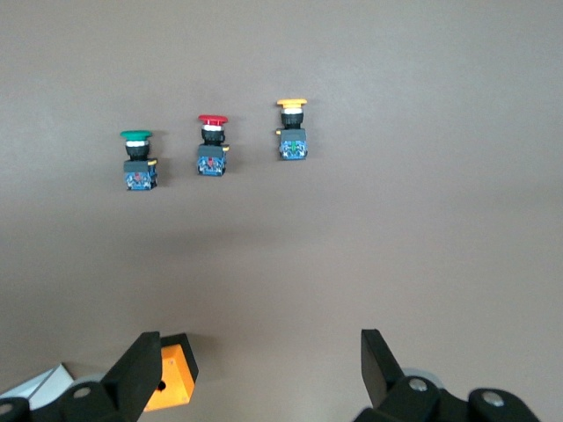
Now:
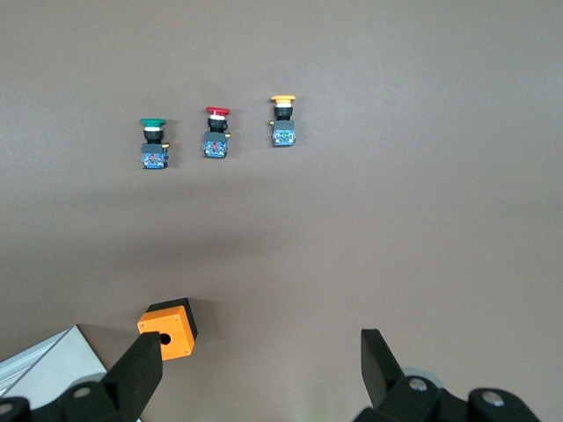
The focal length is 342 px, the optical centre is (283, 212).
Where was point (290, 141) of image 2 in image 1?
[301, 155]
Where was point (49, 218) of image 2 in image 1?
[24, 246]
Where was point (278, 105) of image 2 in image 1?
[286, 110]
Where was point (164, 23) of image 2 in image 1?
[145, 13]
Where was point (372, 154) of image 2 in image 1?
[400, 166]
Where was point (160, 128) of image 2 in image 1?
[145, 142]
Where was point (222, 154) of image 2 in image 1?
[219, 171]
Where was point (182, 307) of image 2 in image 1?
[179, 346]
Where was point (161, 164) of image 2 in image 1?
[148, 185]
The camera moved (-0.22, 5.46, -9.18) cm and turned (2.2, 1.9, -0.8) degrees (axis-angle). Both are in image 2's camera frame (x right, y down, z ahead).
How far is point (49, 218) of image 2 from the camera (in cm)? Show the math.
Match in image 1: (24, 246)
Lens distortion: small
Corrected for the turn = (24, 246) rotated by (-2.2, -1.9, 0.8) degrees = (4, 257)
Disparity in x = 4 - 49 = -45 px
Pixels from centre = 4 - 283 = -279 px
Depth = (focal length * move right - pixels from centre * move ahead) / disparity = (342 * (-0.22) - (-279) * (-9.18)) / (-45) = (-75.24 - 2561.22) / (-45) = -2636.46 / (-45) = 58.6 cm
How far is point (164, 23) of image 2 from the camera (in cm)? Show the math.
Match in image 1: (145, 13)
Lens distortion: small
Corrected for the turn = (145, 13) rotated by (-2.2, -1.9, 0.8) degrees = (137, 26)
Disparity in x = 137 - 164 = -27 px
Pixels from centre = 137 - 283 = -146 px
Depth = (focal length * move right - pixels from centre * move ahead) / disparity = (342 * (-0.22) - (-146) * (-9.18)) / (-27) = (-75.24 - 1340.28) / (-27) = -1415.52 / (-27) = 52.4 cm
